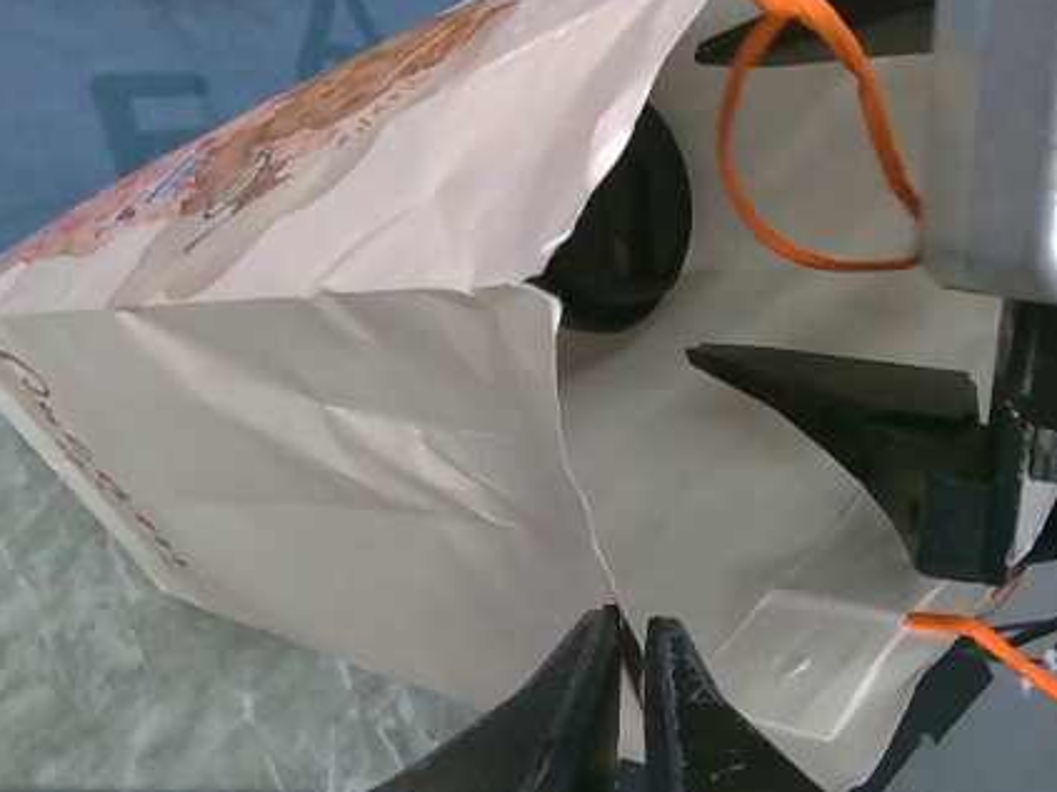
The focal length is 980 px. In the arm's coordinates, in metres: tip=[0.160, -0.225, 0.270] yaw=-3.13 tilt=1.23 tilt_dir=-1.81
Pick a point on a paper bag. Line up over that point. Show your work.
Paper bag: at (323, 410)
Where the gripper would land: (246, 713)
Error right in the picture: about -0.039 m (measured in the arm's xy plane; from this camera angle, the point appears right of the landing spot)
Error up in the picture: about 0.041 m
Picture right, in the arm's axes = (cos(yaw), sin(yaw)) = (cos(-3.13), sin(-3.13)) = (-1.000, -0.012)
Picture up, in the arm's axes = (-sin(yaw), cos(yaw)) = (0.012, -1.000)
Move = error right * picture right + error up * picture up = -0.039 * (-1.000, -0.012) + 0.041 * (0.012, -1.000) = (0.039, -0.041) m
New position = tip + move = (0.160, -0.225) + (0.039, -0.041) = (0.199, -0.266) m
Length of the move = sqrt(0.039^2 + (-0.041)^2) = 0.057 m
Already lined up (within 0.02 m)? 0.057 >= 0.02, so no
